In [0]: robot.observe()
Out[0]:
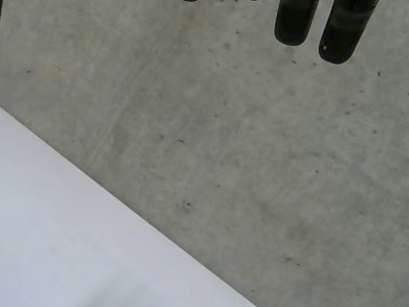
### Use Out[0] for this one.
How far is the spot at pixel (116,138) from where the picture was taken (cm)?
74.9 centimetres

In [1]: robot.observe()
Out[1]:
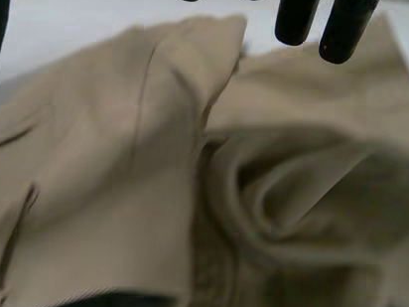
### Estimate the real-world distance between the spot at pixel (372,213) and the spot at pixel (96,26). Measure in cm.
46.6 centimetres

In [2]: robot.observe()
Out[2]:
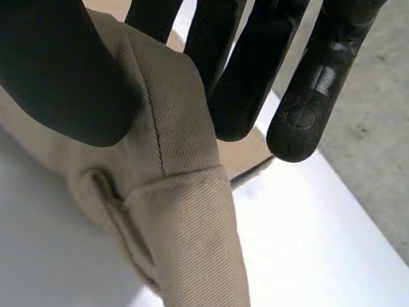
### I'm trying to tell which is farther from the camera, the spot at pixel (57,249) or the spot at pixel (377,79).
The spot at pixel (377,79)

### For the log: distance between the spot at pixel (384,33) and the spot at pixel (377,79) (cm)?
7.0 centimetres

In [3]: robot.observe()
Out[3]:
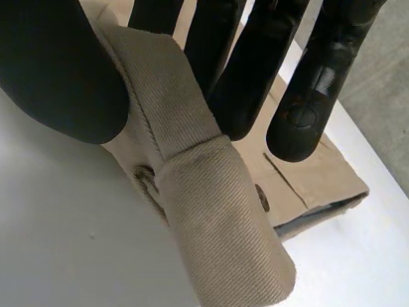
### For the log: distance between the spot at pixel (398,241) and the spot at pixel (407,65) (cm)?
32.3 centimetres

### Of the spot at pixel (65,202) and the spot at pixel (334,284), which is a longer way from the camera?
The spot at pixel (334,284)

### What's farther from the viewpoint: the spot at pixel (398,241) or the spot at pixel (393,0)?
The spot at pixel (393,0)

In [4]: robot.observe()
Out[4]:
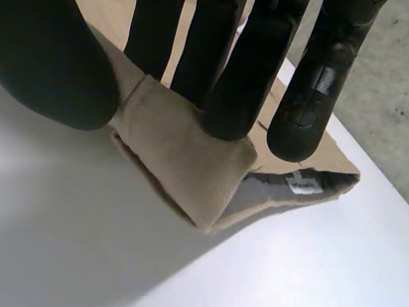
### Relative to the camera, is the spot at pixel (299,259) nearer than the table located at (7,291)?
Nope

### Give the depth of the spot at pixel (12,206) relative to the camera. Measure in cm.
17.6 centimetres

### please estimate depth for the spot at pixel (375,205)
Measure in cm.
51.4 centimetres

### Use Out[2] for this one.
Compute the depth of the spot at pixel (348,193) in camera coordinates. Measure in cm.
67.4 centimetres

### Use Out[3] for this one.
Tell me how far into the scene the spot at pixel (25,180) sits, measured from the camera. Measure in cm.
17.7 centimetres

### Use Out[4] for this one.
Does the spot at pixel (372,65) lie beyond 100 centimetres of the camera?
Nope

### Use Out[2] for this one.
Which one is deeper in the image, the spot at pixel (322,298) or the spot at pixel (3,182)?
The spot at pixel (322,298)

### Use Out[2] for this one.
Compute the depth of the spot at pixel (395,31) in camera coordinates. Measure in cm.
62.9 centimetres

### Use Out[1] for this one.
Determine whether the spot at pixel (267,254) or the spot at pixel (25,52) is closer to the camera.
The spot at pixel (267,254)

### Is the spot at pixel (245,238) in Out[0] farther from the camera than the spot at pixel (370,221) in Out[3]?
Yep

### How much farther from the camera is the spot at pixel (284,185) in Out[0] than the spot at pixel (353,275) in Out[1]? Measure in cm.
48.1 centimetres

